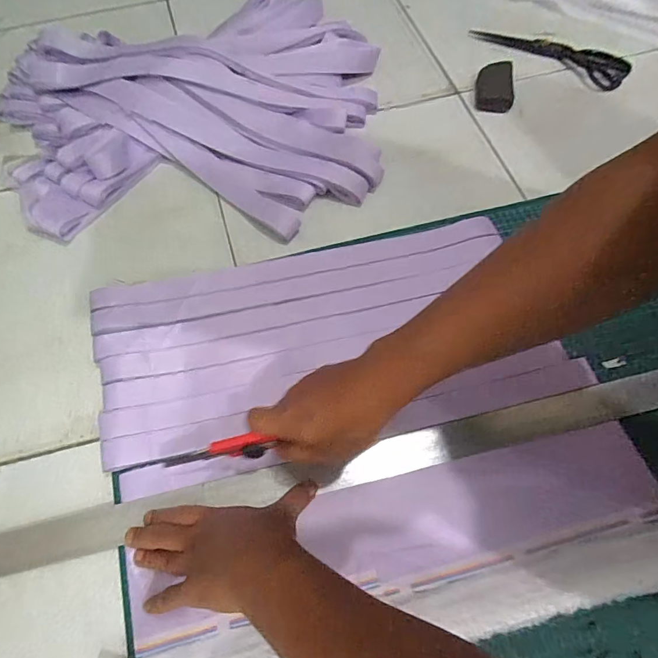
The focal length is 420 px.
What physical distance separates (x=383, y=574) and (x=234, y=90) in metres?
0.619

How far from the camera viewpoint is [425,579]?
371 millimetres

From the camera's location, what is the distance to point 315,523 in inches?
15.11

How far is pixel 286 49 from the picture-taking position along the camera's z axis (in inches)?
25.74

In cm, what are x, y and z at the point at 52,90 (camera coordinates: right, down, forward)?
(-39.7, -33.8, 57.6)

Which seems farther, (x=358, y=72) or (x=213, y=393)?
(x=358, y=72)

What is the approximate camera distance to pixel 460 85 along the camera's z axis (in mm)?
698

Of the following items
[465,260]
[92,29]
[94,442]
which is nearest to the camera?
[94,442]

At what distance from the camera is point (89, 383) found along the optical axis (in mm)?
438

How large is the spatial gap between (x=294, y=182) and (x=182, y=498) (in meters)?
0.418

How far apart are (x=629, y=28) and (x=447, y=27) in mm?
303

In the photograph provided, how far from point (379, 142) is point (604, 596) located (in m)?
0.582

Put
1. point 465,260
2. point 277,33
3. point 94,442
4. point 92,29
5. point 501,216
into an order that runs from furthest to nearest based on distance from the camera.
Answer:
point 92,29
point 277,33
point 501,216
point 465,260
point 94,442

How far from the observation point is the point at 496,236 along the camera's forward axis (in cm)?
54.7

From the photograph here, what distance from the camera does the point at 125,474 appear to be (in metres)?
0.393

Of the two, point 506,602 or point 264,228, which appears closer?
point 506,602

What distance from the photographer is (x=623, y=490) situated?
420 millimetres

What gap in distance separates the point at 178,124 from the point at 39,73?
21.8 cm

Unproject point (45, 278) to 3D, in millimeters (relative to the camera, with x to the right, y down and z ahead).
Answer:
(-359, -62, 491)

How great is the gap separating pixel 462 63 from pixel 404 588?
2.444ft

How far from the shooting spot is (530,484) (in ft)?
1.382

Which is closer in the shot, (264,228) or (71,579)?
(71,579)

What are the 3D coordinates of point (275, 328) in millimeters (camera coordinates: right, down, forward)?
(-65, 1, 478)
